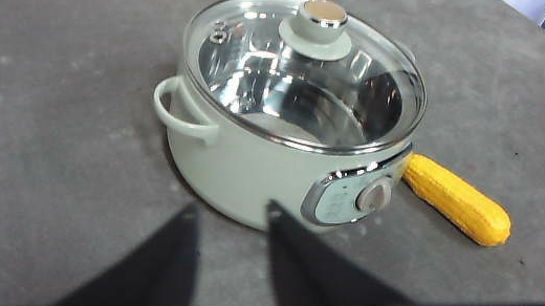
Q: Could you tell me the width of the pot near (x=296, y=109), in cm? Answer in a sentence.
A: The pot near (x=296, y=109) is roughly 22.2 cm across.
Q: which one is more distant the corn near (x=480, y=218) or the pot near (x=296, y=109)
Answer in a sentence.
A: Of the corn near (x=480, y=218) and the pot near (x=296, y=109), the one sitting further away is the pot.
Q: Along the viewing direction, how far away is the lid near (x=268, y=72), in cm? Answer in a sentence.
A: The camera is separated from the lid near (x=268, y=72) by 55.5 cm.
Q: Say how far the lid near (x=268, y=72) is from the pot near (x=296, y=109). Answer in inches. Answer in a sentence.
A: The distance separating the lid near (x=268, y=72) and the pot near (x=296, y=109) is roughly 2.4 in.
